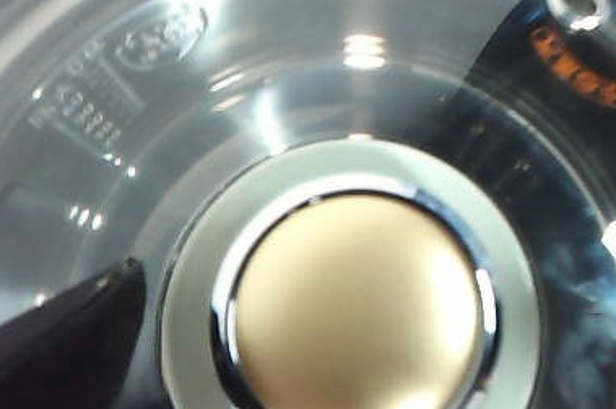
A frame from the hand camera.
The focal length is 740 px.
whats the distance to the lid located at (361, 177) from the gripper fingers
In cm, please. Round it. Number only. 2
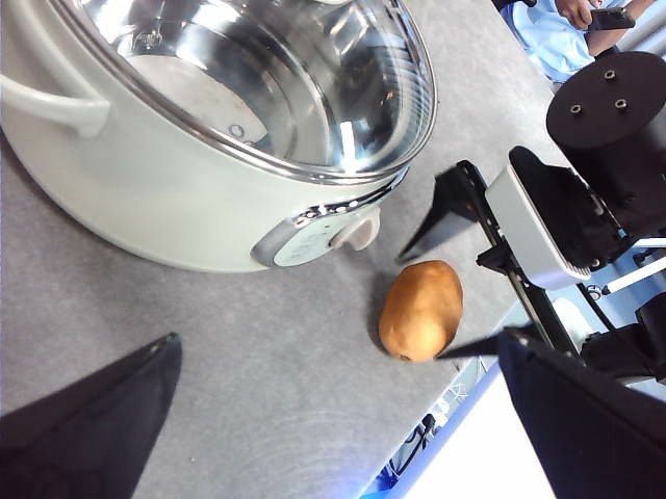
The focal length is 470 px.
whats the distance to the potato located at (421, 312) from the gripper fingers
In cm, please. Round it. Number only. 24
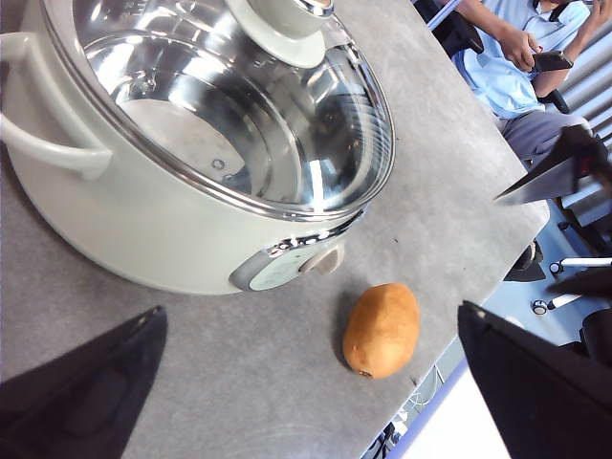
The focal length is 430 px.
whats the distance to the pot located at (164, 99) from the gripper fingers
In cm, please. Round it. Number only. 33
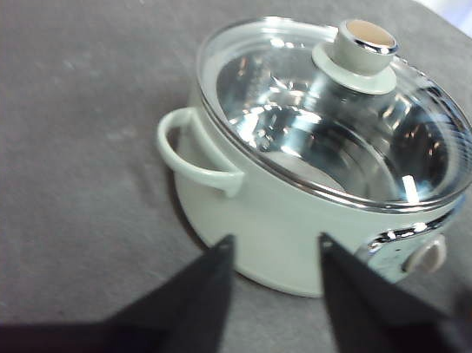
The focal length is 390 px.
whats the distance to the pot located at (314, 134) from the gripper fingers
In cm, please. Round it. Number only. 33
